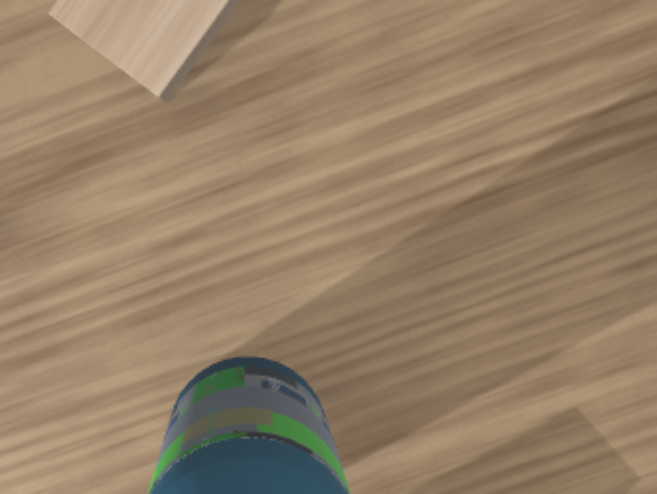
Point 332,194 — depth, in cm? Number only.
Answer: 28.8
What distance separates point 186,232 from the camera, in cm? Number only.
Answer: 28.3
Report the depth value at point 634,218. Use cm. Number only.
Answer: 30.1
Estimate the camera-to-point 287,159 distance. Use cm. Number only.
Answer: 28.4
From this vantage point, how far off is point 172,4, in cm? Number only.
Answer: 25.0
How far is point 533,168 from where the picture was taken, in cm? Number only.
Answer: 29.5
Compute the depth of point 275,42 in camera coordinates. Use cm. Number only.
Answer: 28.0
